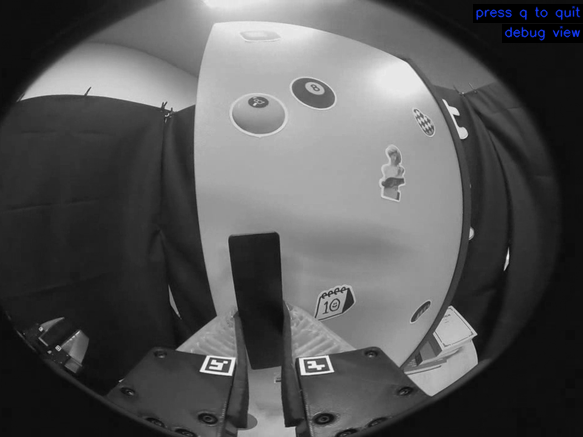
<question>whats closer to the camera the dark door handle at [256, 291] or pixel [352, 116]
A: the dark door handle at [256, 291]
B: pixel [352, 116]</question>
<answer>A</answer>
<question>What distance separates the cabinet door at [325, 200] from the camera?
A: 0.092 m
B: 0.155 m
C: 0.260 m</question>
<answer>B</answer>
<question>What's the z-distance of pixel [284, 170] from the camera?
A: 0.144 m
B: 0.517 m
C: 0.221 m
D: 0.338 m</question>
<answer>A</answer>
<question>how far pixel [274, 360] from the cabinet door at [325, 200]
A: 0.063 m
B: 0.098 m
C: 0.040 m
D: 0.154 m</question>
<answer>D</answer>
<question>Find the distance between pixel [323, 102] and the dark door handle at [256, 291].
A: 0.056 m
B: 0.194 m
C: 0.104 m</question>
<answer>B</answer>
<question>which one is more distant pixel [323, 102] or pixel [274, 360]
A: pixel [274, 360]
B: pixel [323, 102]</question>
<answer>B</answer>
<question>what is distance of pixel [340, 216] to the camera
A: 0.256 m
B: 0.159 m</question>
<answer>B</answer>
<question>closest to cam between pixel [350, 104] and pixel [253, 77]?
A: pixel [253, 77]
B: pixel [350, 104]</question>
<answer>A</answer>
